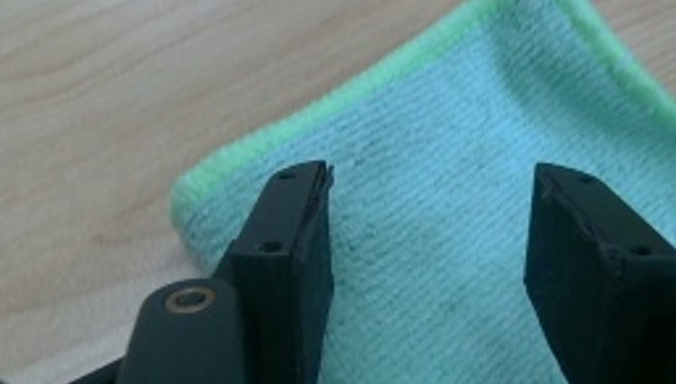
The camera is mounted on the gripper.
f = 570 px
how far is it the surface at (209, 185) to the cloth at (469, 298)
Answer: 5.9 cm
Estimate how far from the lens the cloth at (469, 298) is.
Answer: 11.9 cm
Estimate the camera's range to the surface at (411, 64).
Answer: 14.6 cm
